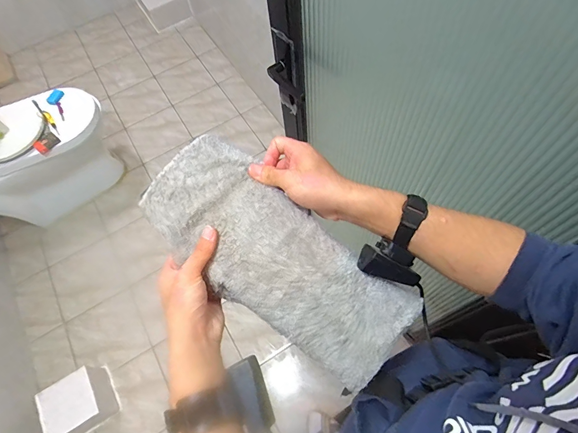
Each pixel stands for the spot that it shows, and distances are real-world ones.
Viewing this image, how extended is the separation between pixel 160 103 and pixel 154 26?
0.709 metres

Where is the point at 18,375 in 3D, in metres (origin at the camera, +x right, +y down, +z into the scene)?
(-1.012, 0.595, 1.319)

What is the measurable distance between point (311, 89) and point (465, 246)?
476 millimetres

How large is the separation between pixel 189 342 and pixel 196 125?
5.990ft

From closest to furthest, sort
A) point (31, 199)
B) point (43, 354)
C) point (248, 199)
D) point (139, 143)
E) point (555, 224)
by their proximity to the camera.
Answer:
1. point (248, 199)
2. point (555, 224)
3. point (43, 354)
4. point (31, 199)
5. point (139, 143)

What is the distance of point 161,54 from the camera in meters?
2.270

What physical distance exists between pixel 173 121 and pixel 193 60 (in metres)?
0.480

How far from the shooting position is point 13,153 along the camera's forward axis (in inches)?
55.68

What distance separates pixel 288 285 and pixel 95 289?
1518 millimetres

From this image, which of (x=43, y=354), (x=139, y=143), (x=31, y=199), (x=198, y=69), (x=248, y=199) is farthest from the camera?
(x=198, y=69)

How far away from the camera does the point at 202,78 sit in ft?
7.122

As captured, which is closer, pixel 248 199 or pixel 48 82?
pixel 248 199

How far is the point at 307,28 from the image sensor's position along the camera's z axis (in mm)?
622

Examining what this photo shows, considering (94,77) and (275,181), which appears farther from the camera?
(94,77)

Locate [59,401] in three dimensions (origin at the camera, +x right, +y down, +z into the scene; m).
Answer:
(-0.815, 0.658, 1.252)

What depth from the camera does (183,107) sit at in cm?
209.7

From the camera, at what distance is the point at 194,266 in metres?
0.392

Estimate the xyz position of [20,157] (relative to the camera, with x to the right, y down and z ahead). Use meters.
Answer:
(-1.098, -0.241, 1.431)

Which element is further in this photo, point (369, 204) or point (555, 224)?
point (555, 224)

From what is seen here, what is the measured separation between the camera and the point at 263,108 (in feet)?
6.497

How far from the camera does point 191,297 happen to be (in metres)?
0.375

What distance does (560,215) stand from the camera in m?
0.478

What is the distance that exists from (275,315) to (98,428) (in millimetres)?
1340
